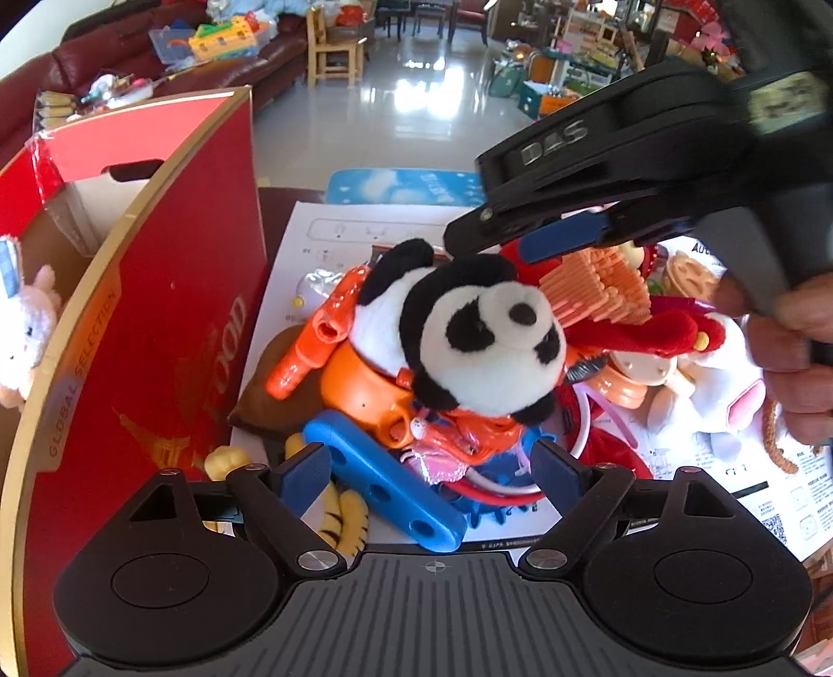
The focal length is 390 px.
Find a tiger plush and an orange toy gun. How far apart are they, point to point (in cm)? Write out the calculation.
Tiger plush: at (344, 516), depth ≈ 23.7 cm
Orange toy gun: at (313, 344), depth ≈ 24.7 cm
Difference across the image ≈ 11.5 cm
Depth difference = 24.7 - 23.7 = 1.0 cm
Distance = √(difference across the image² + depth difference²) = √(11.5² + 1.0²) = 11.5 cm
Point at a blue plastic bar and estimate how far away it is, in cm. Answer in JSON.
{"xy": [386, 490], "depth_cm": 24.0}
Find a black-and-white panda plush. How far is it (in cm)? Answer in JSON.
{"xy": [484, 339], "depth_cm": 17.2}
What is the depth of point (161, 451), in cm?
18.0
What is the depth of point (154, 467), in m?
0.171
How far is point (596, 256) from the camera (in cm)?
27.3
